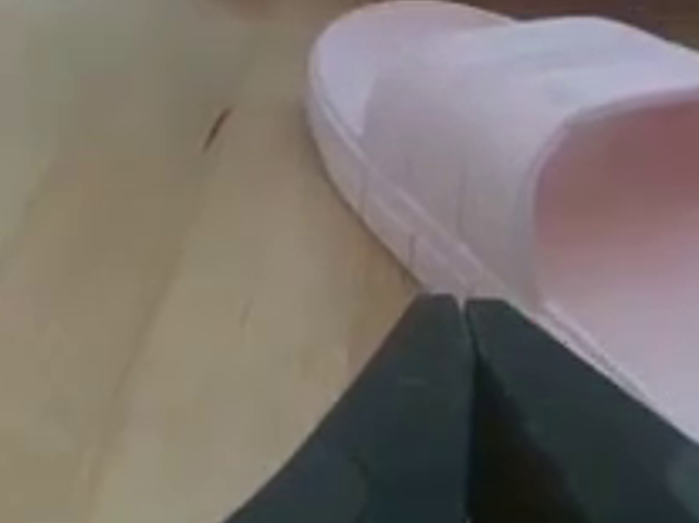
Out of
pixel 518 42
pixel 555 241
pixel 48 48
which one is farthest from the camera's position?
pixel 48 48

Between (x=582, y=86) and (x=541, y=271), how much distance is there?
44 millimetres

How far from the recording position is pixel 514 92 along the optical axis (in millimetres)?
250

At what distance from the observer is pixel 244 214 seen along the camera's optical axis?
0.300m

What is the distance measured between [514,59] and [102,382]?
4.85 inches

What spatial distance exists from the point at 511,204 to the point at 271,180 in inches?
3.69

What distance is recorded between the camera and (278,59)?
14.21 inches

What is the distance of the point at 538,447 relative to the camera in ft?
0.253

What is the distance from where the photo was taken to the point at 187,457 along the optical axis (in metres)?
0.237

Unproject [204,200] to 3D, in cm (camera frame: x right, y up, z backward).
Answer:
(-4.0, 1.7, -30.3)

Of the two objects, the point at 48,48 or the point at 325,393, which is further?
the point at 48,48

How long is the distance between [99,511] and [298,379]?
55mm

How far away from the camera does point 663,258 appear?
25.7cm

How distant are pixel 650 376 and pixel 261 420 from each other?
0.277 ft

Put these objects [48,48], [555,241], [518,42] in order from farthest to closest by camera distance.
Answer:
[48,48]
[518,42]
[555,241]

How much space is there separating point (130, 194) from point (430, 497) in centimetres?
24.5

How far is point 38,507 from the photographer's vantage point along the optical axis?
224mm

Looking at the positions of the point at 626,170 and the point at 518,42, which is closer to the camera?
the point at 626,170

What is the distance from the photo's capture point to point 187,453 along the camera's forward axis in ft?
0.780

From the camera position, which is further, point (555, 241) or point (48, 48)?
point (48, 48)

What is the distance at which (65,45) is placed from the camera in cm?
35.7

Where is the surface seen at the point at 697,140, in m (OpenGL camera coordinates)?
(0.082, 0.029, -0.259)

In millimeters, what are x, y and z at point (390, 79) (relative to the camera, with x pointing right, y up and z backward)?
(10, 47, -279)
